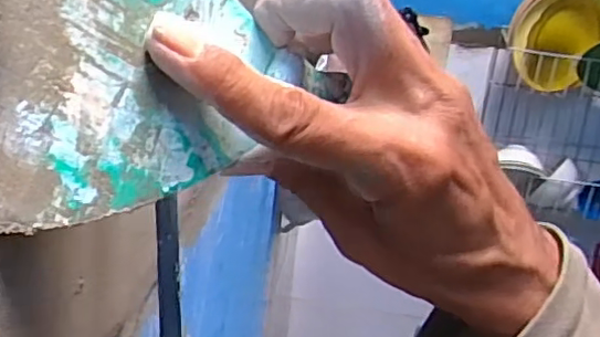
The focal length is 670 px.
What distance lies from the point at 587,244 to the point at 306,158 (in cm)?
127.2

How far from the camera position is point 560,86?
51.39 inches

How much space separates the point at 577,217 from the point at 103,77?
1266 millimetres

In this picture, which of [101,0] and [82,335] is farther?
[82,335]

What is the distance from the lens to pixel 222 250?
551 millimetres

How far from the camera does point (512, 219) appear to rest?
243 millimetres

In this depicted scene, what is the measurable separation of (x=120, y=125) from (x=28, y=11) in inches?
1.60

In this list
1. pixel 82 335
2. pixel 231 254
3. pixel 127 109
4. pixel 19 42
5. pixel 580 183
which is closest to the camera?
pixel 19 42

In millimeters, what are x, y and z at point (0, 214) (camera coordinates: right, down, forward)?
(-79, 12, 174)

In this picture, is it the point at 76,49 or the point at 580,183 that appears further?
the point at 580,183

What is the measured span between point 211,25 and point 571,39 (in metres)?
1.226

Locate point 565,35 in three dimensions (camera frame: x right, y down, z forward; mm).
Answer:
(505, -253, 1293)

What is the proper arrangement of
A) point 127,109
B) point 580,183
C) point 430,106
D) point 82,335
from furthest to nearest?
point 580,183
point 82,335
point 430,106
point 127,109

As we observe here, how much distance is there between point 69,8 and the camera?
7.18 inches

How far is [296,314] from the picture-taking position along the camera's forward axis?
4.896ft

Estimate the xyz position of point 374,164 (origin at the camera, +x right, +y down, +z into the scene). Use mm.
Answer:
(23, -1, 209)

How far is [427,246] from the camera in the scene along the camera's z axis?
0.742ft

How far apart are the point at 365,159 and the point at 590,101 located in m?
1.276

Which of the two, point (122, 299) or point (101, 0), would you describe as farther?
point (122, 299)

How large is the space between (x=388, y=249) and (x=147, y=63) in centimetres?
10.1

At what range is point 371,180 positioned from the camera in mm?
213

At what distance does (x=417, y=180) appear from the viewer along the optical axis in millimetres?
209

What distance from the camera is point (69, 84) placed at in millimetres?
184
